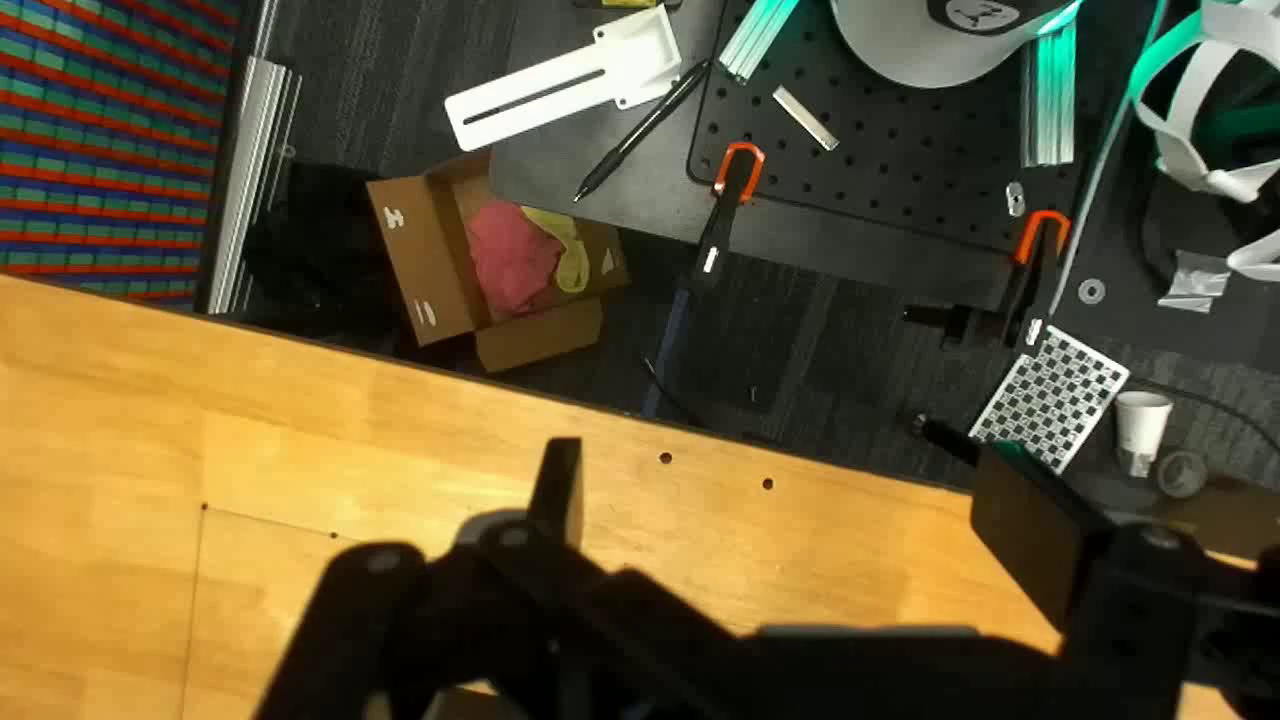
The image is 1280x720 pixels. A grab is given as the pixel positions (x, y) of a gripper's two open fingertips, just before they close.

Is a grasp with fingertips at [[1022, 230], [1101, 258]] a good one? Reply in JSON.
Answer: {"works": false, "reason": "slips"}

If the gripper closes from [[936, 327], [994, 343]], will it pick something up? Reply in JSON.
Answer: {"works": false, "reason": "misses"}

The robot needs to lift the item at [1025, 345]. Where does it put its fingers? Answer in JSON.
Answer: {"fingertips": [[1012, 295], [1059, 309]]}

